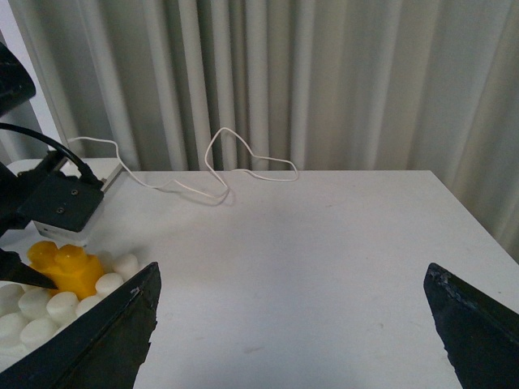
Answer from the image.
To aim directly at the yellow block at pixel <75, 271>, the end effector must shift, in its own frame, down.
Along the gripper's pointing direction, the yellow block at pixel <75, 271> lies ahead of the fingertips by 15 cm.
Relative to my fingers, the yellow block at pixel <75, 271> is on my left.
